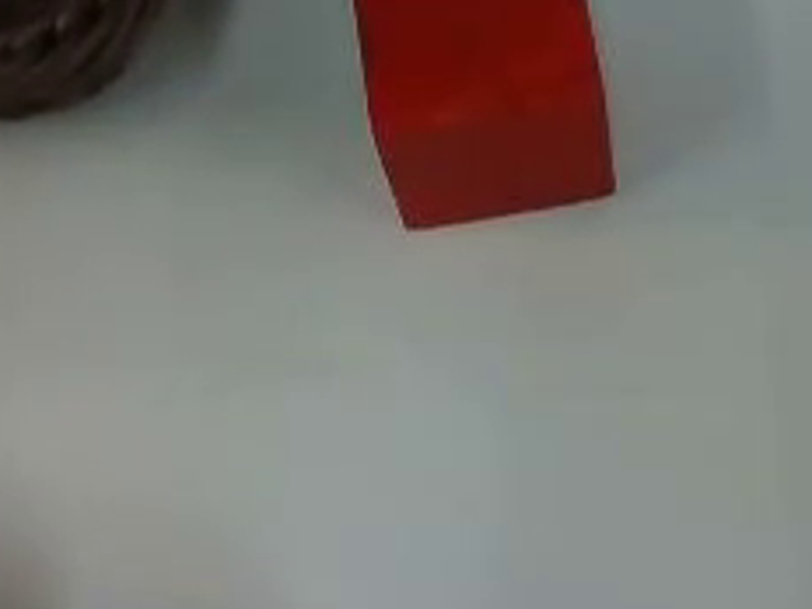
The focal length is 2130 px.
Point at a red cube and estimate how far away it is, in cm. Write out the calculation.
Pixel: (488, 117)
Edges: (369, 89), (592, 48)
Apparent size = √((592 - 369)² + (89 - 48)²) = 227 px
Actual size ≈ 4.8 cm
Depth = focal length × actual size / apparent size = 2130 × 4.8 / 227 = 45.0 cm
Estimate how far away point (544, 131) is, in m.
0.452
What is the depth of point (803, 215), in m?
0.479
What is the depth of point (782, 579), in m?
0.447
